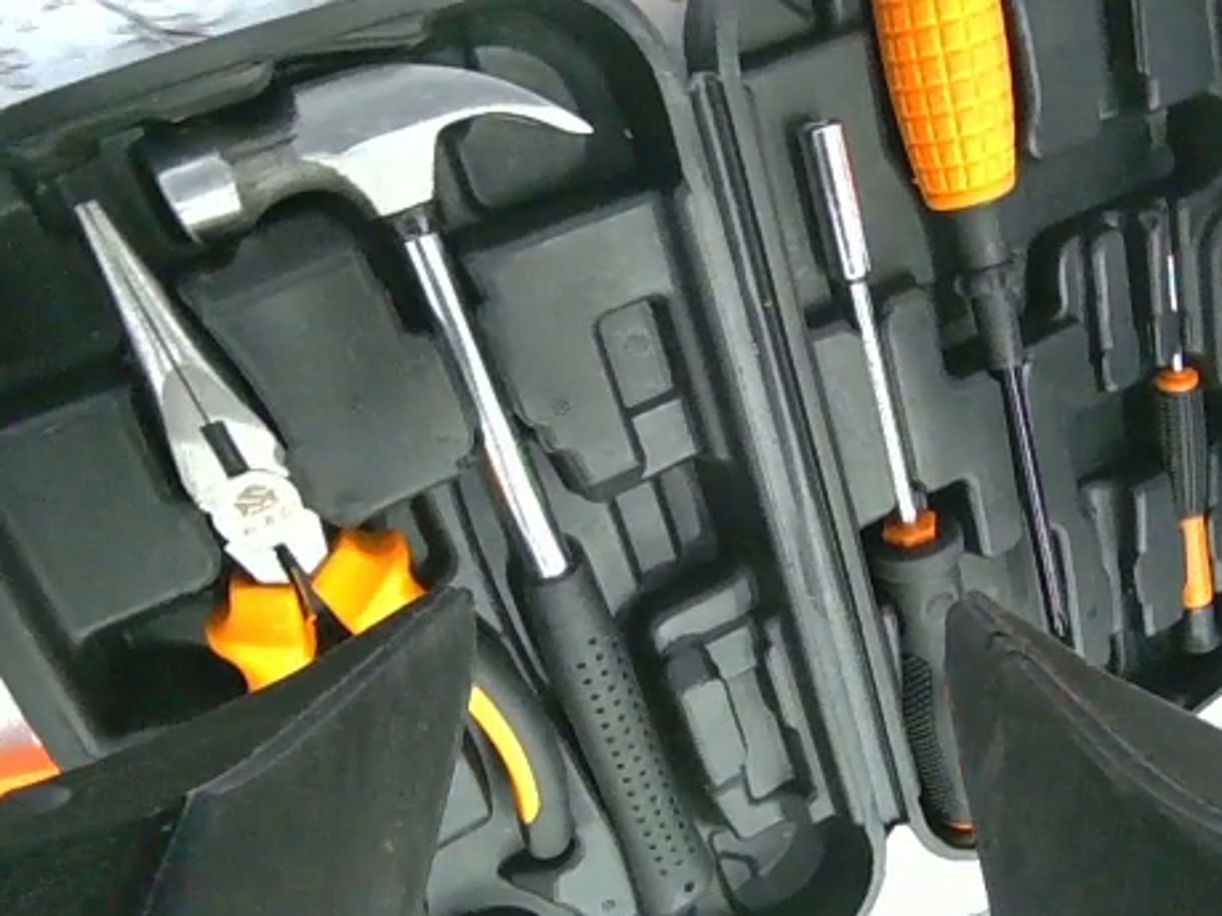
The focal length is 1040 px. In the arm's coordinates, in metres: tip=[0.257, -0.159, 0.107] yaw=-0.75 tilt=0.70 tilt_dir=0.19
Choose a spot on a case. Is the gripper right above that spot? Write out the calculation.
Case: at (656, 294)
Spot straight below the gripper: (546, 467)
Error right in the image ≈ 0.023 m
Error up in the image ≈ 0.034 m
Image right, in the arm's axes = (cos(yaw), sin(yaw)) = (cos(-0.75), sin(-0.75)) = (0.732, -0.682)
Image up, in the arm's axes = (-sin(yaw), cos(yaw)) = (0.682, 0.732)
Move = error right * image right + error up * image up = 0.023 * (0.732, -0.682) + 0.034 * (0.682, 0.732) = (0.040, 0.009) m
Target = tip + move = (0.257, -0.159) + (0.040, 0.009) = (0.297, -0.150) m
Length of the move = sqrt(0.040^2 + 0.009^2) = 0.041 m
Lined up (within 0.02 m)? 0.041 >= 0.02, so no
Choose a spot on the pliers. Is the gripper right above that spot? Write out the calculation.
Pliers: at (302, 587)
Spot straight below the gripper: (546, 467)
Error right in the image ≈ -0.049 m
Error up in the image ≈ -0.016 m
Image right, in the arm's axes = (cos(yaw), sin(yaw)) = (cos(-0.75), sin(-0.75)) = (0.732, -0.682)
Image up, in the arm's axes = (-sin(yaw), cos(yaw)) = (0.682, 0.732)
Move = error right * image right + error up * image up = -0.049 * (0.732, -0.682) + (-0.016) * (0.682, 0.732) = (-0.047, 0.022) m
Target = tip + move = (0.257, -0.159) + (-0.047, 0.022) = (0.210, -0.137) m
Length of the move = sqrt((-0.047)^2 + 0.022^2) = 0.052 m
Lined up (within 0.02 m)? 0.052 >= 0.02, so no
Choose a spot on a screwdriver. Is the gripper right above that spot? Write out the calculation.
Screwdriver: at (941, 25)
Spot straight below the gripper: (546, 467)
Error right in the image ≈ 0.085 m
Error up in the image ≈ 0.086 m
Image right, in the arm's axes = (cos(yaw), sin(yaw)) = (cos(-0.75), sin(-0.75)) = (0.732, -0.682)
Image up, in the arm's axes = (-sin(yaw), cos(yaw)) = (0.682, 0.732)
Move = error right * image right + error up * image up = 0.085 * (0.732, -0.682) + 0.086 * (0.682, 0.732) = (0.121, 0.005) m
Target = tip + move = (0.257, -0.159) + (0.121, 0.005) = (0.378, -0.154) m
Length of the move = sqrt(0.121^2 + 0.005^2) = 0.121 m
Lined up (within 0.02 m)? 0.121 >= 0.02, so no
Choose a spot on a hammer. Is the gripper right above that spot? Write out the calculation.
Hammer: at (355, 134)
Spot straight below the gripper: (546, 467)
Error right in the image ≈ -0.032 m
Error up in the image ≈ 0.065 m
Image right, in the arm's axes = (cos(yaw), sin(yaw)) = (cos(-0.75), sin(-0.75)) = (0.732, -0.682)
Image up, in the arm's axes = (-sin(yaw), cos(yaw)) = (0.682, 0.732)
Move = error right * image right + error up * image up = -0.032 * (0.732, -0.682) + 0.065 * (0.682, 0.732) = (0.021, 0.069) m
Target = tip + move = (0.257, -0.159) + (0.021, 0.069) = (0.278, -0.090) m
Length of the move = sqrt(0.021^2 + 0.069^2) = 0.072 m
Lined up (within 0.02 m)? 0.072 >= 0.02, so no
